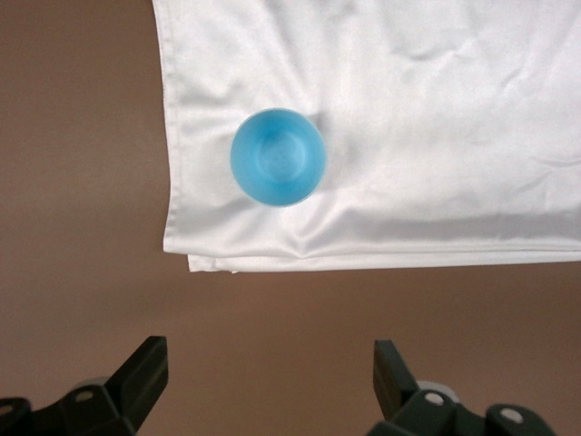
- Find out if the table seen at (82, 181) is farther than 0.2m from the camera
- yes
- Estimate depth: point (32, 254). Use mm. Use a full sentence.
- In camera coordinates, point (32, 254) has a depth of 375mm.
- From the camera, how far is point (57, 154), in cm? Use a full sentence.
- Point (57, 154) sits 35.5cm from the camera.
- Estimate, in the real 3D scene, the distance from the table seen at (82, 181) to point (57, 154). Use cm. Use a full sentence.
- The 3D distance between the table seen at (82, 181) and point (57, 154) comes to 3.5cm.
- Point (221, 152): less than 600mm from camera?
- yes
